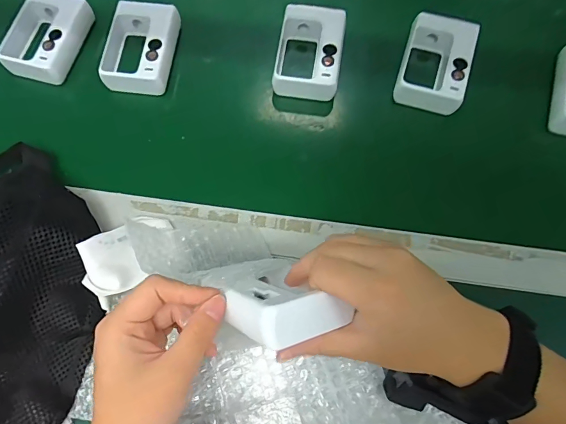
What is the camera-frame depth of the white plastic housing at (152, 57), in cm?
39.1
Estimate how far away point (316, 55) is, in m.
0.38
